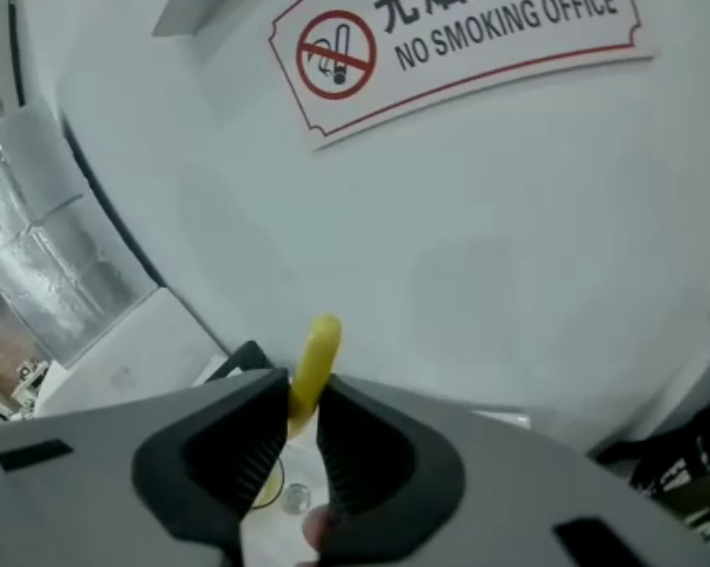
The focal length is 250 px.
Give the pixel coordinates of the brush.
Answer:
(311, 361)

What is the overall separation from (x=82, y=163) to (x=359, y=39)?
82.8 cm

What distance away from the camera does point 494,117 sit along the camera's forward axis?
134mm

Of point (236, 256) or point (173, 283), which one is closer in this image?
point (236, 256)

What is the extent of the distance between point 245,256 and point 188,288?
1.027 feet

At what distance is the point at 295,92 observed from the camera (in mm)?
167

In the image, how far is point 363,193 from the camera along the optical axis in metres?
0.21

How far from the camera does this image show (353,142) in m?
0.18

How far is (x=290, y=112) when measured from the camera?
18.1cm

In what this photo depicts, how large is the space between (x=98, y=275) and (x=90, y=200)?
0.688 feet

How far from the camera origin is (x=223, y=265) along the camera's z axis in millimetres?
392

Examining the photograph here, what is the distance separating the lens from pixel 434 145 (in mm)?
161

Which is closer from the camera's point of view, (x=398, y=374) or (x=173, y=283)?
(x=398, y=374)

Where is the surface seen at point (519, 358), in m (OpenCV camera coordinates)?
(0.178, 0.082, 0.253)

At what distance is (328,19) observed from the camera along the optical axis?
0.12 metres

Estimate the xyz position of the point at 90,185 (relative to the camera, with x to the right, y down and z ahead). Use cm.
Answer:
(-72.1, -25.5, 42.7)

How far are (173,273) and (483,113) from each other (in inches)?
26.52

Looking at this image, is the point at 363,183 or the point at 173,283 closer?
the point at 363,183
